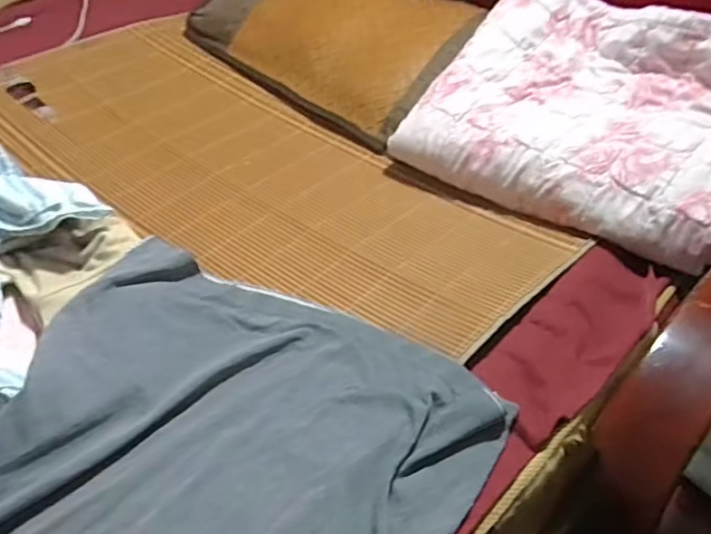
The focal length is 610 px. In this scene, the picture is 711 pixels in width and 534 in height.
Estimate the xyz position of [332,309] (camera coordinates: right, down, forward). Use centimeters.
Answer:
(-2.4, 4.8, 68.7)

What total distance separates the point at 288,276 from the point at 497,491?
36.2 centimetres

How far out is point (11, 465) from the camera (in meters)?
0.542

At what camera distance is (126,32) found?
49.72 inches

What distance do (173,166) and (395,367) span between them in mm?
535

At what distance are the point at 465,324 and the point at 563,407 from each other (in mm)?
129

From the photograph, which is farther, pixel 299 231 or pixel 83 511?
pixel 299 231

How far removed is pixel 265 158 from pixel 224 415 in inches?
18.54

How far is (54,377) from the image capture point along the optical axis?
23.09 inches

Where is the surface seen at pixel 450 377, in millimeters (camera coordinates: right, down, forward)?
(89, 104, 564)

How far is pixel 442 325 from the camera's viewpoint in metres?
0.631

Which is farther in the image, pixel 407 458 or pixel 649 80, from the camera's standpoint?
pixel 649 80

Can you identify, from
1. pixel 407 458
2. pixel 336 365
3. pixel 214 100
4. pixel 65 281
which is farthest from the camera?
pixel 214 100

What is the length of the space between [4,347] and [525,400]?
527 mm

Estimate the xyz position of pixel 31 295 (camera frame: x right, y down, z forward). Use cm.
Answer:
(-34.2, 3.3, 69.0)

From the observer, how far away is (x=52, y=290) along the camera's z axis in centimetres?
69.7

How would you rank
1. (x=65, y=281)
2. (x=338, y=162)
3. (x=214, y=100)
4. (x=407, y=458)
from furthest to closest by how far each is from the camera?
1. (x=214, y=100)
2. (x=338, y=162)
3. (x=65, y=281)
4. (x=407, y=458)

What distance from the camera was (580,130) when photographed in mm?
765

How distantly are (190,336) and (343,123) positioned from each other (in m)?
0.453

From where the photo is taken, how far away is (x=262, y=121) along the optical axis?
1.025 meters

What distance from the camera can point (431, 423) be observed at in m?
0.537

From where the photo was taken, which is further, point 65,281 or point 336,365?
point 65,281

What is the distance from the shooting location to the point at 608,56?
33.57 inches
